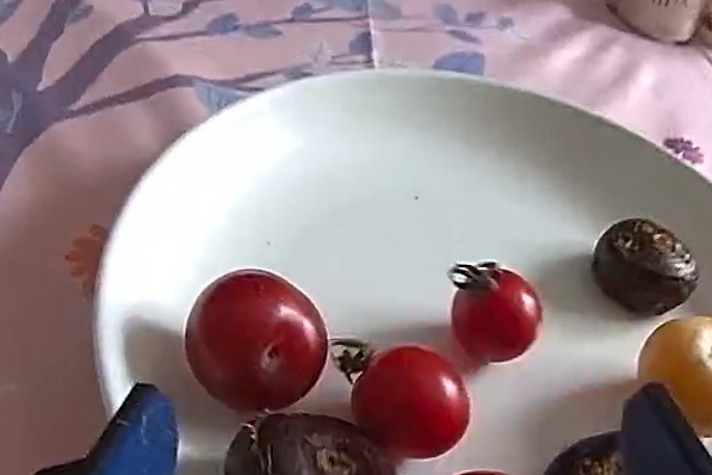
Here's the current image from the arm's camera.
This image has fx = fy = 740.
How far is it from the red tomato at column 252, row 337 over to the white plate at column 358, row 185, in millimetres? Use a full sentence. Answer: The red tomato at column 252, row 337 and the white plate at column 358, row 185 are 113 mm apart.
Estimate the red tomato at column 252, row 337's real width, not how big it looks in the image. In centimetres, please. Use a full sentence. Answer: To fit around the red tomato at column 252, row 337, the fingers should spread 3.8 cm.
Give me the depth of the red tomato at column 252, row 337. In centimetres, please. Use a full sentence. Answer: The estimated depth of the red tomato at column 252, row 337 from the camera is 18.3 cm.
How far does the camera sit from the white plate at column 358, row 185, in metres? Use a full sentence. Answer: Looking through the camera, the white plate at column 358, row 185 is about 0.285 m away.
